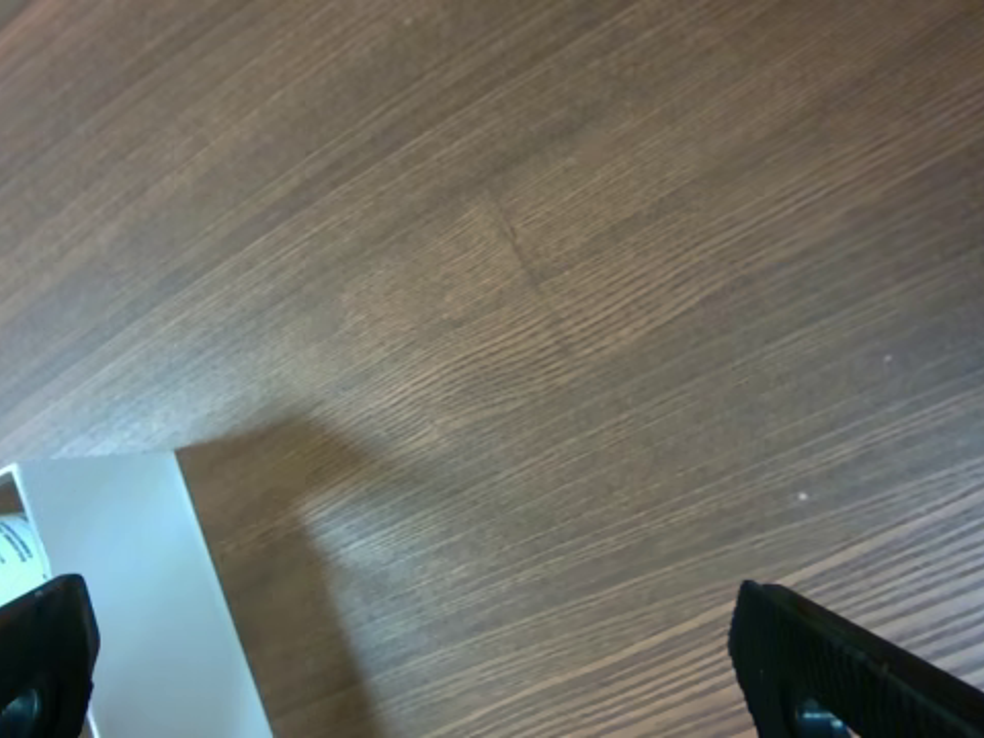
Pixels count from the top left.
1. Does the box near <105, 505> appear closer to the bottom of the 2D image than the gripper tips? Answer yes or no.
No.
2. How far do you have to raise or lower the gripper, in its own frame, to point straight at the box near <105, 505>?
Shift 4.7 in down.
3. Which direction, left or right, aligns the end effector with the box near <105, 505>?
I'd say left.
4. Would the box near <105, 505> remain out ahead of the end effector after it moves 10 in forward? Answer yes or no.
No.
